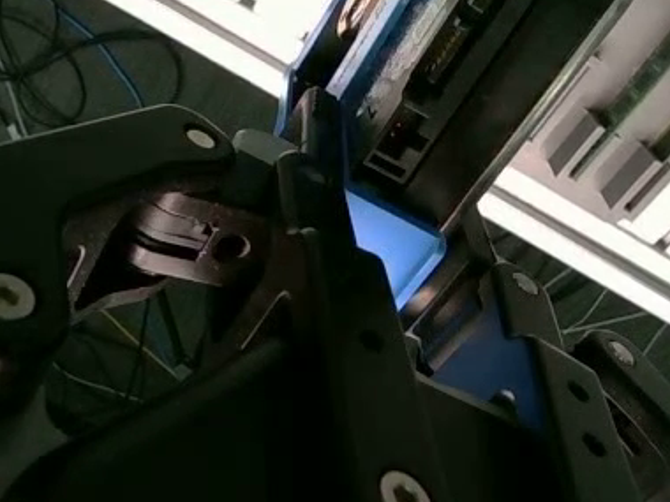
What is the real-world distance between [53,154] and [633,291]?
1.369ft

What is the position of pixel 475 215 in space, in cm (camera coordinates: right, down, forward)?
(2.9, -0.7, 14.6)

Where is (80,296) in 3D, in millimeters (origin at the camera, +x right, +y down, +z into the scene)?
(-37, 7, 101)

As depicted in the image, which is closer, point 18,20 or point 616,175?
point 616,175

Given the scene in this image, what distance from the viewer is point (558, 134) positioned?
38.2 cm

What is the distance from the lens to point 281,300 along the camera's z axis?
3.84 inches

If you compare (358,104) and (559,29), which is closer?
(559,29)

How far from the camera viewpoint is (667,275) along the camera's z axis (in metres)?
0.435

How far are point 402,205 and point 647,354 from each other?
150.0 centimetres

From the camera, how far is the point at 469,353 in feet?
0.392

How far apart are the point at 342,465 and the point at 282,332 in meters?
0.028

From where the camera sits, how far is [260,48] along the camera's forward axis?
15.27 inches

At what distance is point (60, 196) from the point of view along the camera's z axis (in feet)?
0.275

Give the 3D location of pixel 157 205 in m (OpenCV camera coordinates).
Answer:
(-0.027, -0.007, 0.104)

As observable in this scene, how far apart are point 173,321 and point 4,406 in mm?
1509

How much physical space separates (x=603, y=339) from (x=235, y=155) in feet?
0.229

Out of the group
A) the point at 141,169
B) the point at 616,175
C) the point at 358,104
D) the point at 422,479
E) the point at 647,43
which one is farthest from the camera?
the point at 616,175

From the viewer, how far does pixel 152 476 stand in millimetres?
66

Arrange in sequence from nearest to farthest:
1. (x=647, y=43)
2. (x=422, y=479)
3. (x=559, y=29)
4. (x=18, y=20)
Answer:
(x=422, y=479) < (x=559, y=29) < (x=647, y=43) < (x=18, y=20)

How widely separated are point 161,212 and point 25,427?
0.042 meters

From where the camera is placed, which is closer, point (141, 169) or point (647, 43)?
point (141, 169)

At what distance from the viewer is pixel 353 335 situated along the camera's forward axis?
0.085 m

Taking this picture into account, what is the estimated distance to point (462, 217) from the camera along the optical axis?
0.451 ft
